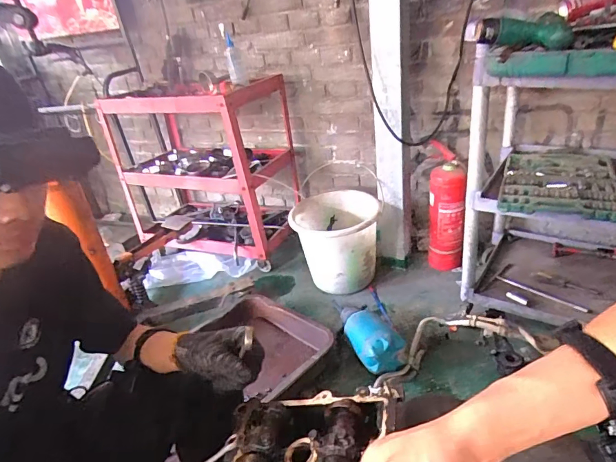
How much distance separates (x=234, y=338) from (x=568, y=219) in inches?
34.77

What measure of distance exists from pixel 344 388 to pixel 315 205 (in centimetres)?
76.6

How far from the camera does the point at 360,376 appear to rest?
3.955 ft

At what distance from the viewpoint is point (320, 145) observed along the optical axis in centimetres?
187.1

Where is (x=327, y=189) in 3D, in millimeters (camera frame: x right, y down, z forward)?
(98, -205, 1987)

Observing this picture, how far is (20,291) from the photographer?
633 millimetres

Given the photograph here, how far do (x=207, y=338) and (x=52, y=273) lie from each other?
30.0cm

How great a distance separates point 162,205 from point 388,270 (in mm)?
1558

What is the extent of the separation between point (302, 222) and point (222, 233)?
0.452m

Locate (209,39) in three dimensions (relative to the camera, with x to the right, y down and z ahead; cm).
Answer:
(-44.5, -87.1, 188.9)

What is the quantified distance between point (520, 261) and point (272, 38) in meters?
1.356

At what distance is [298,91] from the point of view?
5.927 ft

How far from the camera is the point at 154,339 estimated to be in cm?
64.8

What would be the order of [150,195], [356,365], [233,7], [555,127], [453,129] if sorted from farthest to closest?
[150,195], [233,7], [453,129], [555,127], [356,365]

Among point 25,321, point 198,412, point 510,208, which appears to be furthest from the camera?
point 510,208

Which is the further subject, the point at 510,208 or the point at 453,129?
the point at 453,129

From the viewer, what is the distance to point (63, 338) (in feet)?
2.231

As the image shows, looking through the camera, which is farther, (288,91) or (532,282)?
(288,91)

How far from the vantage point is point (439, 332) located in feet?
4.156

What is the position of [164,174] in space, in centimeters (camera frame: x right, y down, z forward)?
(-63.8, -25.1, 184.6)

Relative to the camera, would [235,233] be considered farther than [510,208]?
Yes

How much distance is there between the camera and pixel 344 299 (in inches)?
61.50

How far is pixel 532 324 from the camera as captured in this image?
113.5cm
